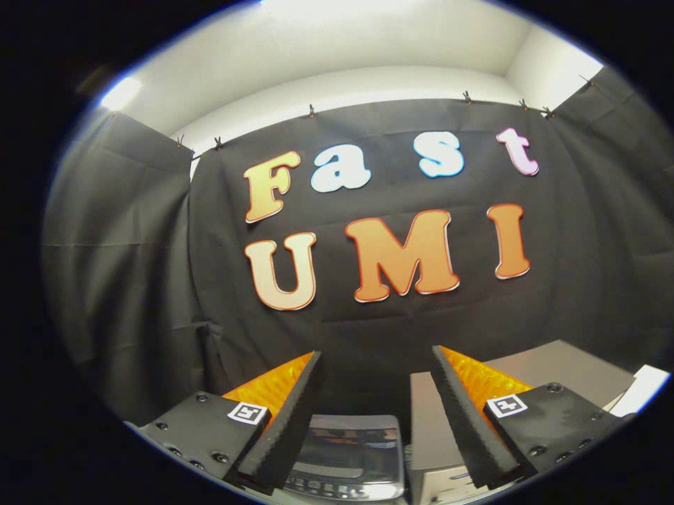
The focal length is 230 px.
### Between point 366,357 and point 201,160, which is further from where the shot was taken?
point 201,160

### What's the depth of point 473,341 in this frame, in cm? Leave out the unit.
65.7

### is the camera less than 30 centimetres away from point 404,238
no

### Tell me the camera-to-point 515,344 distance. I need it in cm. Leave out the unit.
60.6

